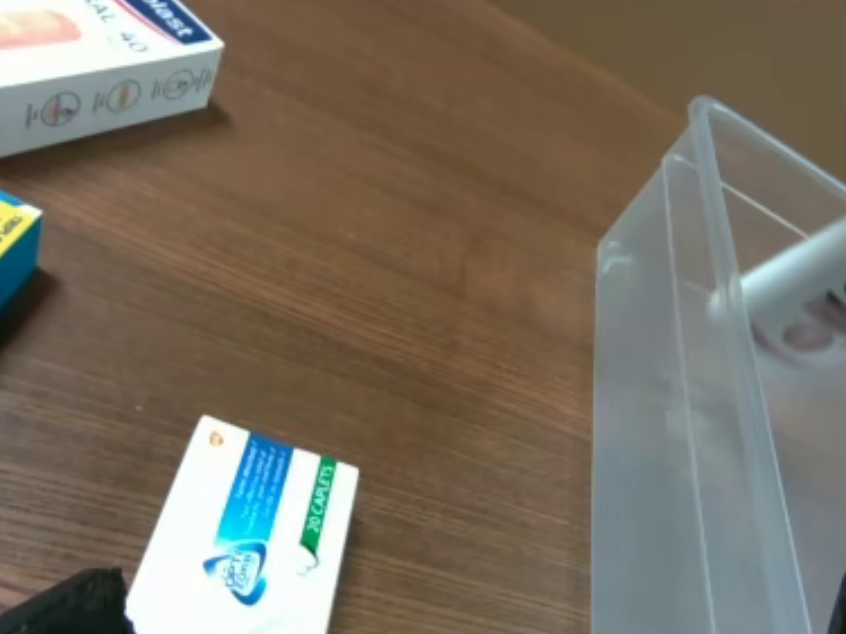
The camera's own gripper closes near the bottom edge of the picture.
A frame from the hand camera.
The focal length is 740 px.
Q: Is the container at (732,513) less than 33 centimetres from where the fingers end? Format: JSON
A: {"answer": true}
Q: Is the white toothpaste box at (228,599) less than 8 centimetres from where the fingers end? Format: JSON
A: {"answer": false}
